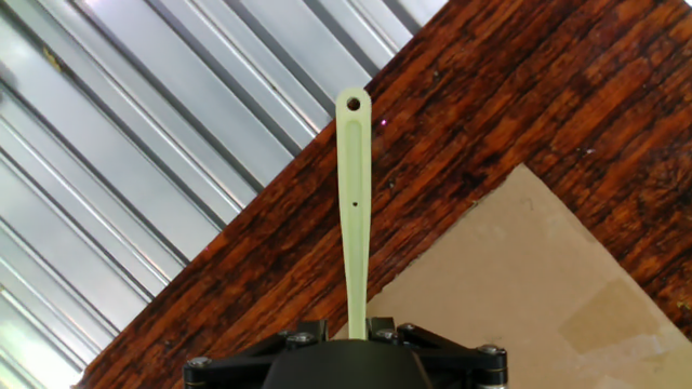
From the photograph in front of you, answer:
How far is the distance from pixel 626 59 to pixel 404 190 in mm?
178

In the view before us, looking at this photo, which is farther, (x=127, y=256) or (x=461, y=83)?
(x=127, y=256)

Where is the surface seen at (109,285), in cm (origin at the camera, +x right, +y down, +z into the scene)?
(-18.3, 6.4, 37.3)

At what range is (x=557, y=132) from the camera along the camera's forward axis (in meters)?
0.349

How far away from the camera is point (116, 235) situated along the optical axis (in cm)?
36.8

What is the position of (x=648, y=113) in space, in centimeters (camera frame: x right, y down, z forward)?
(21.0, -6.2, 34.6)

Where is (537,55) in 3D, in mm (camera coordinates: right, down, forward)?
(131, -102, 342)

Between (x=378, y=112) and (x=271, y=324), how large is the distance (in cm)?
17.9

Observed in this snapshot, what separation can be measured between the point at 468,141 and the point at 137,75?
24.1 centimetres

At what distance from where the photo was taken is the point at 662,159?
350mm

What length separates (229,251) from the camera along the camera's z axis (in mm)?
366

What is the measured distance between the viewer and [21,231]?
369 mm

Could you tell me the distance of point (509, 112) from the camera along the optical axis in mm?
347

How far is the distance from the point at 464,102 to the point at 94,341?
333mm

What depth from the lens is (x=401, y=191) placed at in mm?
357

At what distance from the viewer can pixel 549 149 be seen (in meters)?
0.350

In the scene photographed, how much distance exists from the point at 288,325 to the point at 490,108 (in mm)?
220

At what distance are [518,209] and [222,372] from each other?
277 mm

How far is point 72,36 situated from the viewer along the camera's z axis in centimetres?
34.7

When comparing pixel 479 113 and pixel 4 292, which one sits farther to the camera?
pixel 4 292

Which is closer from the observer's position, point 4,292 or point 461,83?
point 461,83
